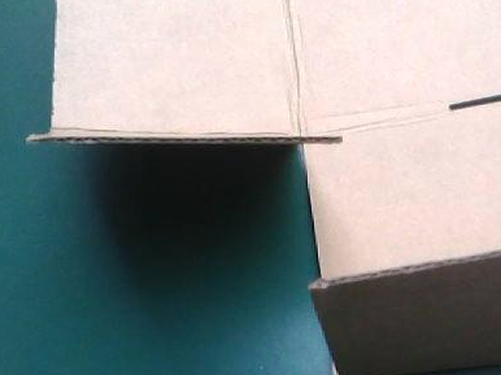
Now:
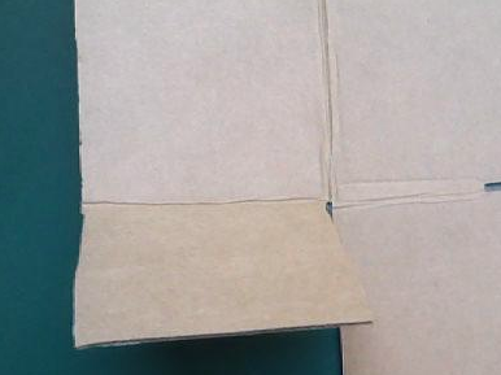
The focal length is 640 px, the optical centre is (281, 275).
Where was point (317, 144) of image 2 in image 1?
[285, 89]
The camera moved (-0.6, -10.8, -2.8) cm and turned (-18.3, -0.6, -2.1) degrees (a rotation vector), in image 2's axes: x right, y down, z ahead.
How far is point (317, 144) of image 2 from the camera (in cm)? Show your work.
Same point in image 1: (285, 89)
Lens distortion: small
With the camera's turn undone = (285, 89) rotated by (18.3, 0.6, 2.1) degrees = (305, -164)
Disparity in y = -164 - 144 = -308 px
Pixels from centre = -164 - 275 = -439 px
Depth = (focal length * move down - pixels from centre * move ahead) / disparity = (640 * (-10.8) - (-439) * (-2.8)) / (-308) = (-6912 - 1229.2) / (-308) = -8141.2 / (-308) = 26.4 cm
